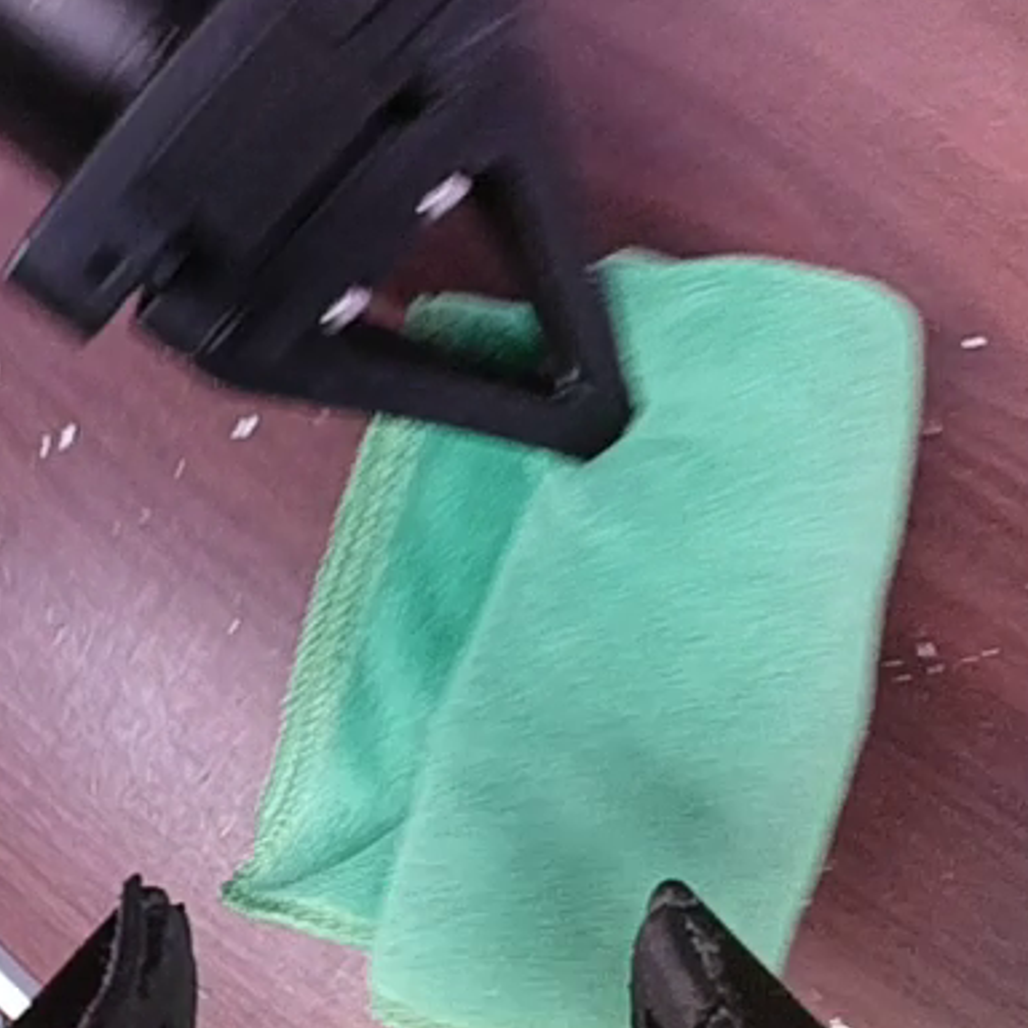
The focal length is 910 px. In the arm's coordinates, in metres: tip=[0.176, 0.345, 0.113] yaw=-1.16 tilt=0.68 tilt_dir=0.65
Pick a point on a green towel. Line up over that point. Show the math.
Green towel: at (582, 681)
Spot straight below the gripper: (473, 840)
Error right in the image ≈ 0.019 m
Error up in the image ≈ 0.028 m
Image right, in the arm's axes = (cos(yaw), sin(yaw)) = (cos(-1.16), sin(-1.16)) = (0.399, -0.917)
Image up, in the arm's axes = (-sin(yaw), cos(yaw)) = (0.917, 0.399)
Move = error right × image right + error up × image up = 0.019 × (0.399, -0.917) + 0.028 × (0.917, 0.399) = (0.033, -0.006) m
Target = tip + move = (0.176, 0.345) + (0.033, -0.006) = (0.209, 0.339) m
Distance to move = √(0.033² + (-0.006)²) = 0.034 m
Already lined up (within 0.02 m)? 0.034 ≥ 0.02, so no
